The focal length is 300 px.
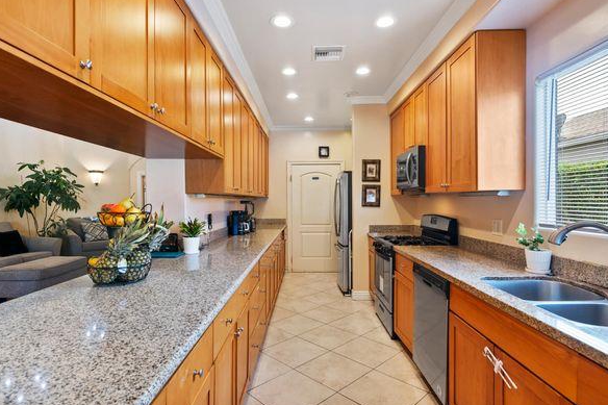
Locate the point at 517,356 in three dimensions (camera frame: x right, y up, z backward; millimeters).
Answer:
(866, -623, -1210)

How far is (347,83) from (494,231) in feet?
7.54

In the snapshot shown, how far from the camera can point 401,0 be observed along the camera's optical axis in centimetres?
209

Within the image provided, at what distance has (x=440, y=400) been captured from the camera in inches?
74.3

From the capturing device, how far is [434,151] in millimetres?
2727

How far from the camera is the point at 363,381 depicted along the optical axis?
2.24 meters

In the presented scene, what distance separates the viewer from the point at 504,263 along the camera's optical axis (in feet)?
6.64

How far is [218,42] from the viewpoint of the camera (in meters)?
2.35

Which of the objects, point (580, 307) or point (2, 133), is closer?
point (580, 307)

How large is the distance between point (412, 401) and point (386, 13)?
2764mm

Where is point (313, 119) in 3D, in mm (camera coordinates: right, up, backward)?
(168, 1416, -5094)

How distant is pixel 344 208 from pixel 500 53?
2.56m

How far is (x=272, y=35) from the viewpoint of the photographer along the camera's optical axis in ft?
8.40

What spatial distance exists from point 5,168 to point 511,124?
582 cm

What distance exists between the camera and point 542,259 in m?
1.71

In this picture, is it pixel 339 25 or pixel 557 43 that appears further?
pixel 339 25

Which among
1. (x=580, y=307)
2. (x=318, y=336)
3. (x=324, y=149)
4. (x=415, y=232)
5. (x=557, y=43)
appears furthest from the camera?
(x=324, y=149)

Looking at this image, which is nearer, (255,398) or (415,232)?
(255,398)

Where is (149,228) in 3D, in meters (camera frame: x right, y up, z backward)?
(-0.76, -0.13, -1.48)

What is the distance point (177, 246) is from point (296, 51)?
2048 millimetres

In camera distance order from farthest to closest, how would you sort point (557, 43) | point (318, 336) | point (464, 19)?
point (318, 336) → point (464, 19) → point (557, 43)

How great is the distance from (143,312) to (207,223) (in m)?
2.07

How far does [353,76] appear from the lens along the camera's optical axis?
338 centimetres
